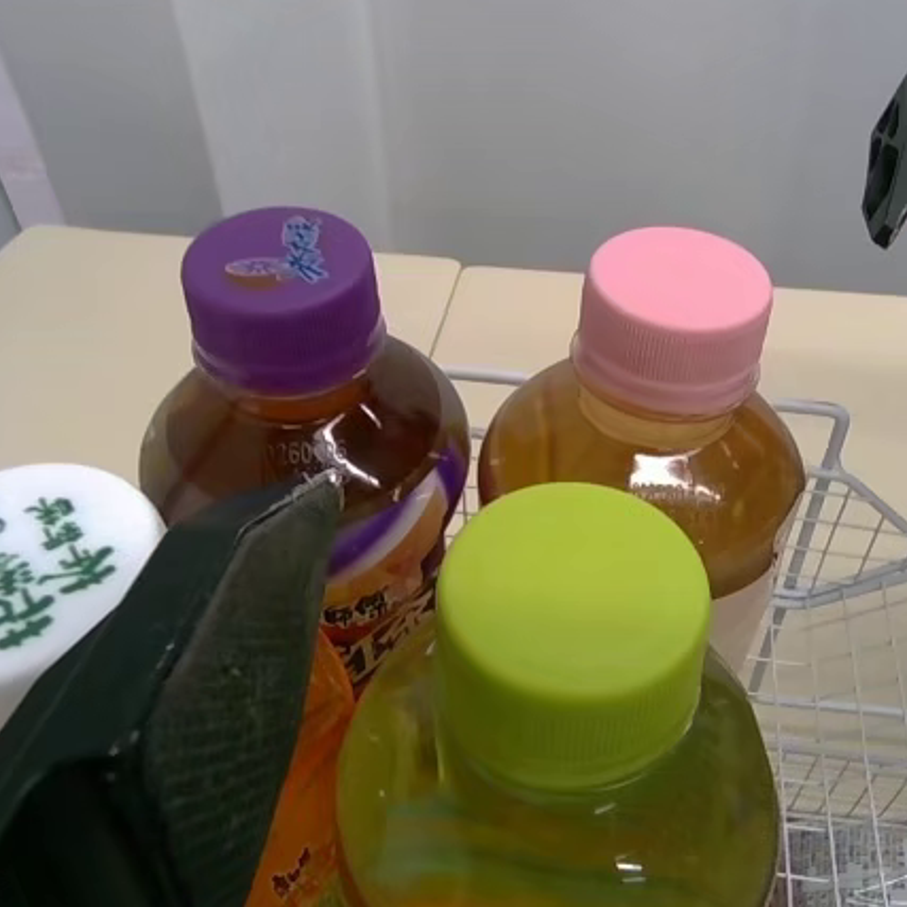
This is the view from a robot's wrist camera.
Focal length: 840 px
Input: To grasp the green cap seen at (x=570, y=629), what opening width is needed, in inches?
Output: 1.0 inches
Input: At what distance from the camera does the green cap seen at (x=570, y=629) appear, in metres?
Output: 0.078 metres
